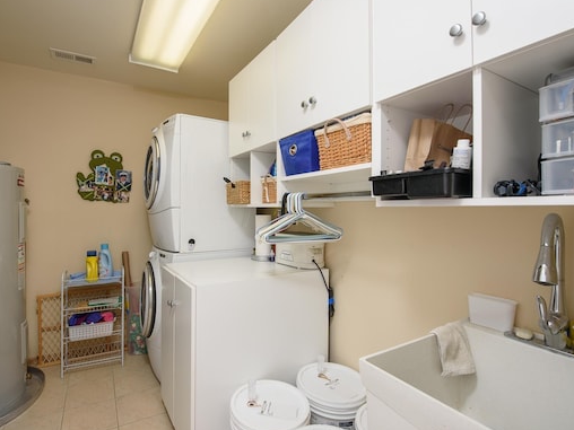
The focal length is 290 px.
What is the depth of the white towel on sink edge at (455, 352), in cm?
105.6
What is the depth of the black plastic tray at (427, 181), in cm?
81.2
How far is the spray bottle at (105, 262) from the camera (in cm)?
288.5
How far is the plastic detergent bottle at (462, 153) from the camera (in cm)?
79.9
